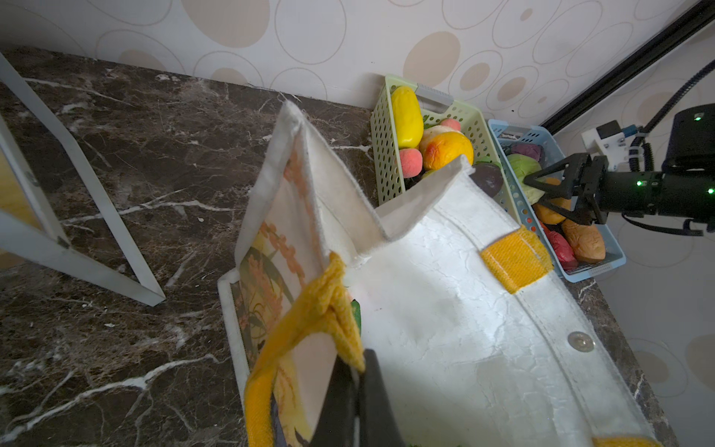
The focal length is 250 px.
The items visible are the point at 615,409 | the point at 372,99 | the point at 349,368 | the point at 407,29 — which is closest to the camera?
the point at 349,368

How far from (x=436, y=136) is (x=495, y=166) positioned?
0.109m

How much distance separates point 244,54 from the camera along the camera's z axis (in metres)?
0.379

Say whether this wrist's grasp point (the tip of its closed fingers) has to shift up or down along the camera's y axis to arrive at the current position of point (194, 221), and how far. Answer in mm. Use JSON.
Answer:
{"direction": "up", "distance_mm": 53}

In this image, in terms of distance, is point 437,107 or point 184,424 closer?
point 184,424

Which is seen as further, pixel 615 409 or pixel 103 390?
pixel 103 390

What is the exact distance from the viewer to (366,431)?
0.061 meters

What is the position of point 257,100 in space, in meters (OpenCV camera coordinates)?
(-0.153, -0.184, 0.396)

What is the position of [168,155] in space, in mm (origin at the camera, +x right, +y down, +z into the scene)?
(-232, -81, 311)

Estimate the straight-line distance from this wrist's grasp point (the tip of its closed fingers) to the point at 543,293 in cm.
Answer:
19.2

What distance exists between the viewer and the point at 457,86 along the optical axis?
20.42 inches

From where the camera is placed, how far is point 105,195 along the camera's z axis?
26.9 centimetres

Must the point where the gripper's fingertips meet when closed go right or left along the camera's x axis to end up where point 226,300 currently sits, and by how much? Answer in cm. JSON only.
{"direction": "left", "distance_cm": 13.5}

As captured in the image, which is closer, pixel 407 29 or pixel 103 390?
pixel 103 390

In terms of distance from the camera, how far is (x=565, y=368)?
208mm

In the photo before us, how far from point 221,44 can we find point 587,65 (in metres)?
0.712

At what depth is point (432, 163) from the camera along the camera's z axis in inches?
14.77

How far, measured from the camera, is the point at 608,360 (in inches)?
7.50

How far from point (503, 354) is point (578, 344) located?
2.32 inches

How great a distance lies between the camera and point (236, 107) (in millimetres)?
376

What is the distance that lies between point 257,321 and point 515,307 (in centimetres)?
22.9

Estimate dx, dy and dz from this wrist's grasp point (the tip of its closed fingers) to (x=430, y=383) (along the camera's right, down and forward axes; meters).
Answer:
(0.084, 0.112, 0.178)

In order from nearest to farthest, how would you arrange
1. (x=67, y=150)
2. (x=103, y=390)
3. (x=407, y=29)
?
(x=103, y=390) → (x=67, y=150) → (x=407, y=29)

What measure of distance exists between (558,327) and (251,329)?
0.889 feet

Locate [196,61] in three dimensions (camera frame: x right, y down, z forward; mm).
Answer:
(-235, -227, 371)

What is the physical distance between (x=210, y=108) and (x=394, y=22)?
0.303m

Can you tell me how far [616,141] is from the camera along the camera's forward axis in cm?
38.9
